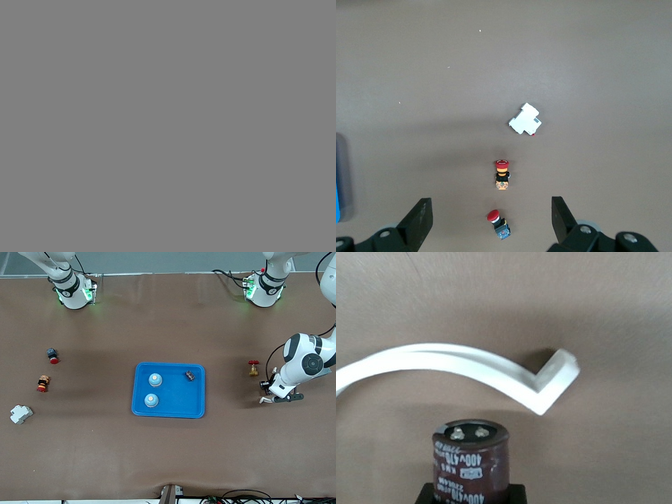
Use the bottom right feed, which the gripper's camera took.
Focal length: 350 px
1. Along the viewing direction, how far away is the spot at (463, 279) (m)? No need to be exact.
Roughly 0.16 m.
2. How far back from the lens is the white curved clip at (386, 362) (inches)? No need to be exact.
Roughly 6 in.
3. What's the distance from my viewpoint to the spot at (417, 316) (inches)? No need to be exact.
Roughly 6 in.
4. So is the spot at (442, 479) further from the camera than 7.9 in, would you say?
No.
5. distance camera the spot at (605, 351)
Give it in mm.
Roughly 167 mm.
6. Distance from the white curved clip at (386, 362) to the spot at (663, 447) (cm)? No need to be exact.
Roughly 14 cm.
